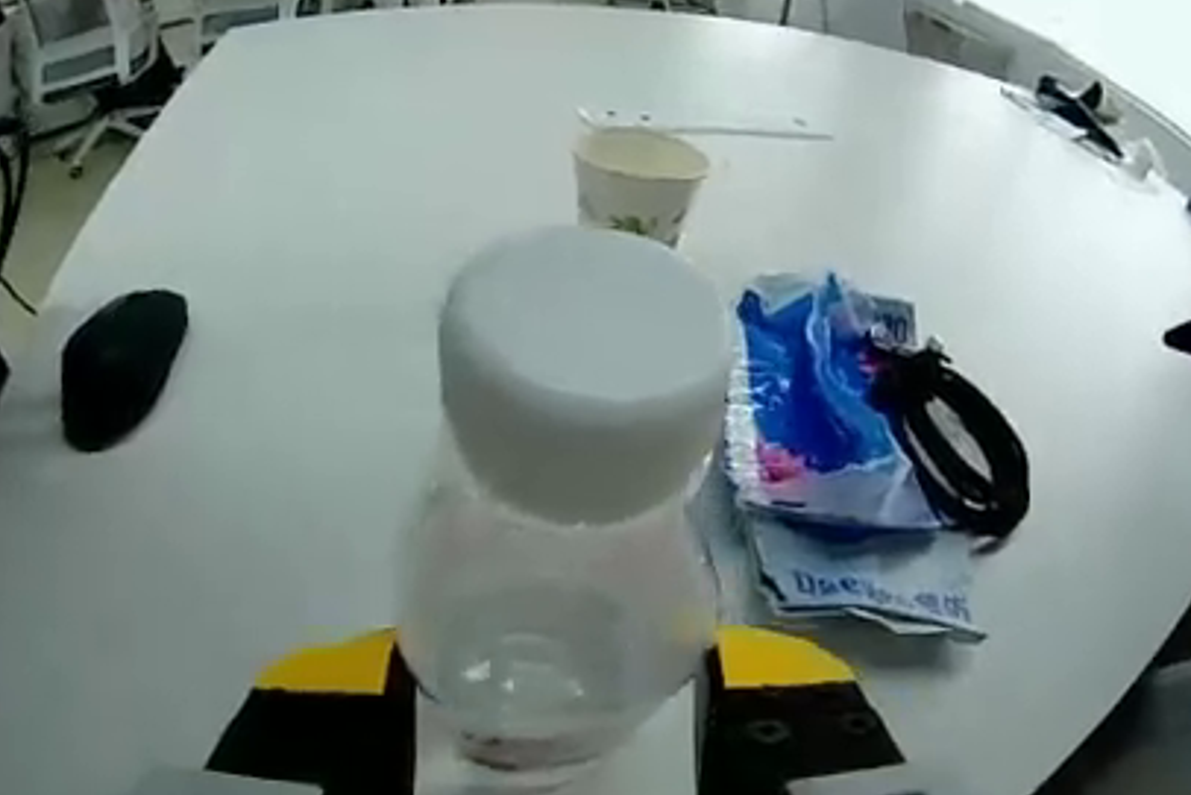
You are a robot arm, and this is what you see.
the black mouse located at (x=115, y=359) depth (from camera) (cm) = 25
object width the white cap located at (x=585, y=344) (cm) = 3
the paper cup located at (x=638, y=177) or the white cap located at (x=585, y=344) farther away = paper cup
